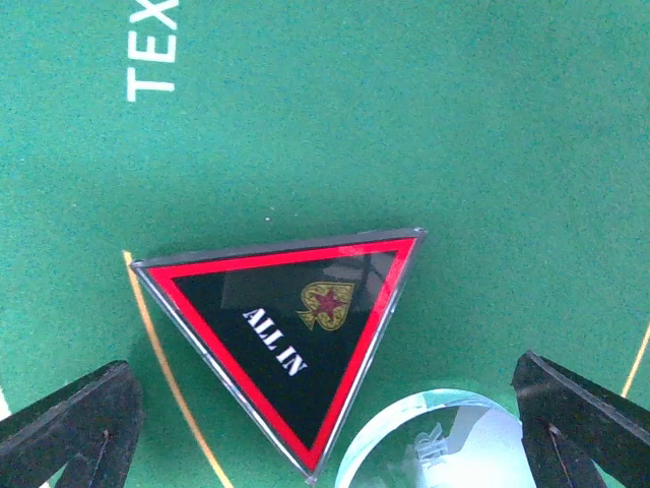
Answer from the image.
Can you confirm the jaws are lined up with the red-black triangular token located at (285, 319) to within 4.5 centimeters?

yep

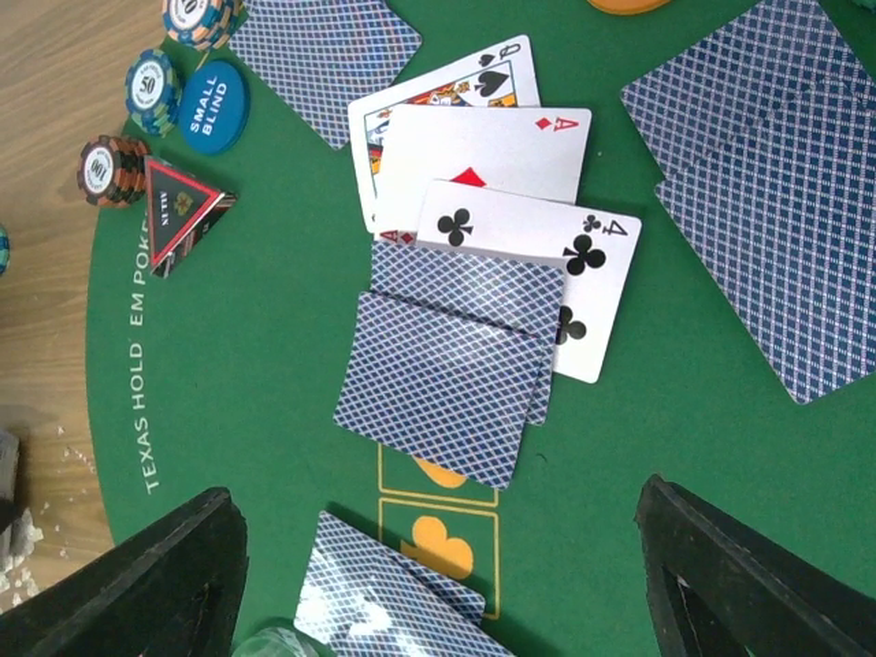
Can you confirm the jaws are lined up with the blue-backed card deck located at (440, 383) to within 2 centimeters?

nope

